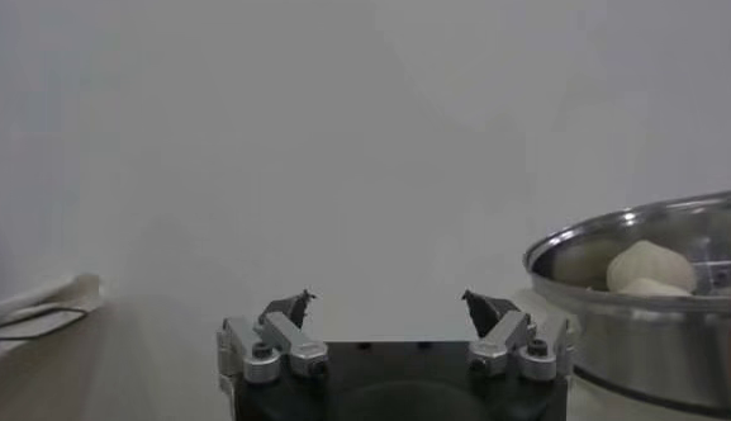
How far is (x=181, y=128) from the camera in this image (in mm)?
665

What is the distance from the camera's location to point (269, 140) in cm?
66.5

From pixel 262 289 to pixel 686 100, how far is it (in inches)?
29.40

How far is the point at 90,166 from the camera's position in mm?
674

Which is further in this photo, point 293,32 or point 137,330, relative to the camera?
point 137,330

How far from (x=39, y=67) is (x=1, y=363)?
0.503 metres

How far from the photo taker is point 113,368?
716 mm

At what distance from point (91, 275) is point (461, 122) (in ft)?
2.067

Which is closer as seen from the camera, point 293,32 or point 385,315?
point 293,32

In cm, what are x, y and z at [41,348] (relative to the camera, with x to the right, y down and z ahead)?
(-55.7, 23.5, 71.0)

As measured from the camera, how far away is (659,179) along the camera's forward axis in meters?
0.669

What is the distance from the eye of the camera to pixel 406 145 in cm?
66.5

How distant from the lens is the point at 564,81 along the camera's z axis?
65.1 centimetres

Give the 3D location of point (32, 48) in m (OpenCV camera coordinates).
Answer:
(-0.537, -0.260, 0.660)

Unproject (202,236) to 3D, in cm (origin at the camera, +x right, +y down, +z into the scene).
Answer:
(-26.9, 4.2, 68.4)

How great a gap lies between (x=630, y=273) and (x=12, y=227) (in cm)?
89.6

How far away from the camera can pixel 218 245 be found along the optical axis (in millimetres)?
686

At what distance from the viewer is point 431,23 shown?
25.30 inches

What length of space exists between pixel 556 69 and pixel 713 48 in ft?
0.809

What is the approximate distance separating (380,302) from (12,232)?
0.628 meters
